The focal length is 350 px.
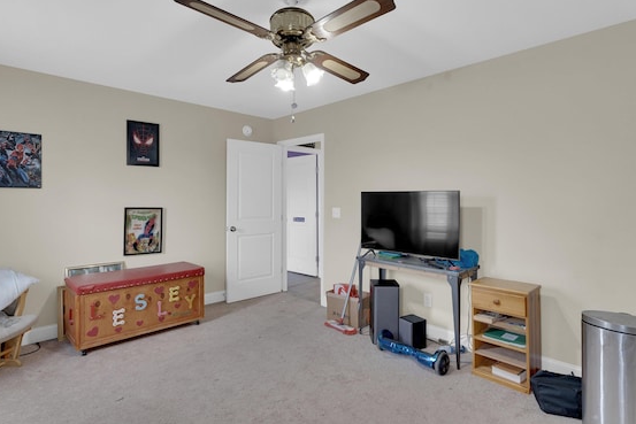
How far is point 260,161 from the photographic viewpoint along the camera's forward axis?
471cm

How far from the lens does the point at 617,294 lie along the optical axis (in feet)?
7.78

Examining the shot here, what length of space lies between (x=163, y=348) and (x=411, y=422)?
2.17 metres

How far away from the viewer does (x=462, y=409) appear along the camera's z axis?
224cm

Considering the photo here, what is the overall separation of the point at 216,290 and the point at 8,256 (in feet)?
6.89

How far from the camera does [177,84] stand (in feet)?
11.5

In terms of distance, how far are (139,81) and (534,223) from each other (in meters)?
3.79

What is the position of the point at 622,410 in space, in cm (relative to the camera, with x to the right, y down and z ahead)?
(160, 104, 186)

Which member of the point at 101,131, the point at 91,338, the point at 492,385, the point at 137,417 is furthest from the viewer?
the point at 101,131

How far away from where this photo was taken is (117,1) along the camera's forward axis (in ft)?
6.61

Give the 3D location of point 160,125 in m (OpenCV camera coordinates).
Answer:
(-1.81, -1.00, 3.94)

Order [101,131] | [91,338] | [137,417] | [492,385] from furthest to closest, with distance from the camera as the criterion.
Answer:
[101,131] > [91,338] > [492,385] > [137,417]

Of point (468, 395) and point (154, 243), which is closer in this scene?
point (468, 395)

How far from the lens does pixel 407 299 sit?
3.58 meters

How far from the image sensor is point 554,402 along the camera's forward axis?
218 cm

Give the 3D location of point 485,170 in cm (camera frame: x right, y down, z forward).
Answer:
(143, -36, 296)

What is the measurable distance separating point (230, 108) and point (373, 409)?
370cm

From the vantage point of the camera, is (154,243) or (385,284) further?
(154,243)

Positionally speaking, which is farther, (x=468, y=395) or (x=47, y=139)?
(x=47, y=139)

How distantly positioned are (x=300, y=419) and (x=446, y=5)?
2673mm

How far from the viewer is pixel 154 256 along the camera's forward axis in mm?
3944

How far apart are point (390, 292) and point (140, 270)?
252cm

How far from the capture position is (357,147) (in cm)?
393
